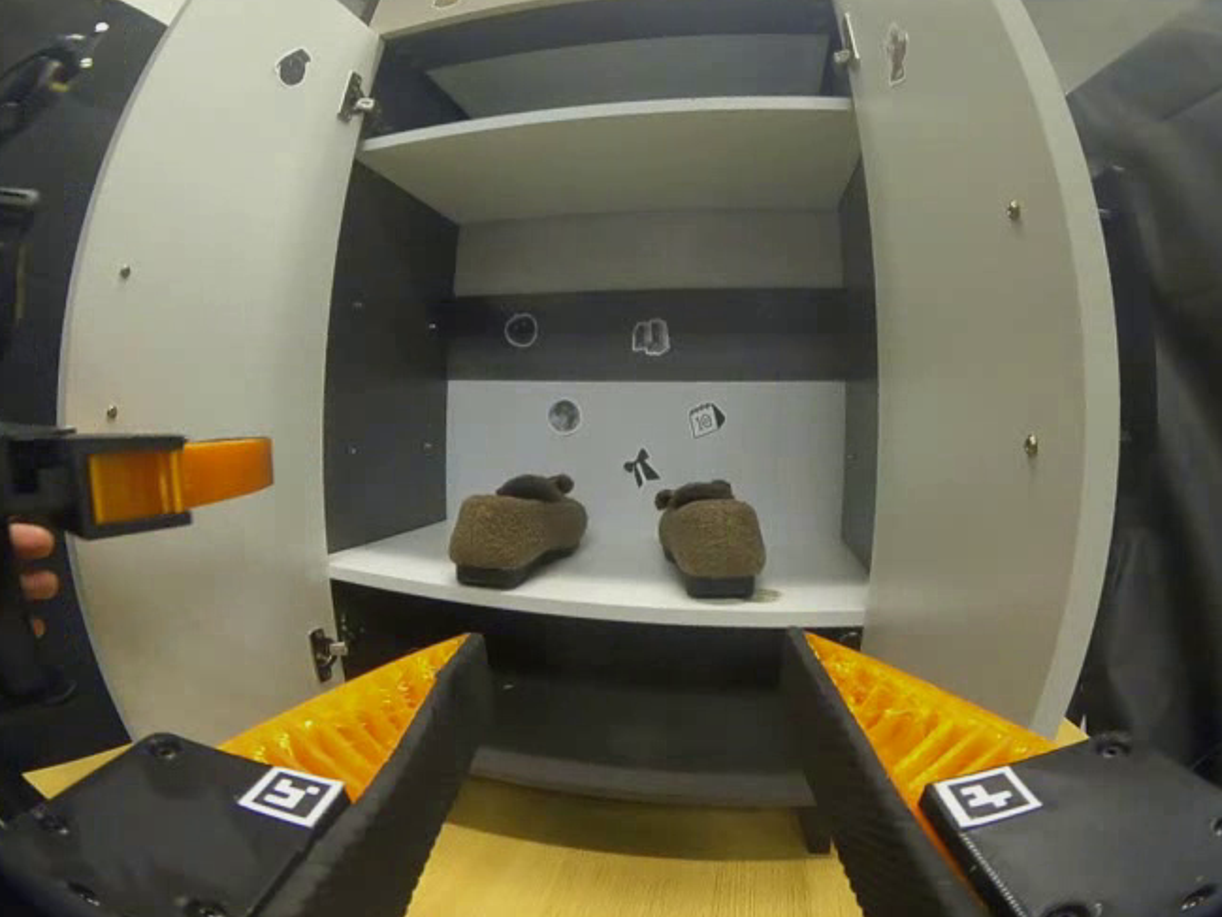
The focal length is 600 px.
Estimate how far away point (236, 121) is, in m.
0.325
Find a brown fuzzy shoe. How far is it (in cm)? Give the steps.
Position in the image: (707, 522)
Edges: (666, 553), (759, 530)
Size in pixels = √((759 - 666)² + (553 - 530)²) = 96 px
Actual size ≈ 7.5 cm
Distance = focal length · actual size / size in pixels = 600 · 7.5 / 96 = 46.9 cm
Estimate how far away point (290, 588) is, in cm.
40.6
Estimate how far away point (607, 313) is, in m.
0.718
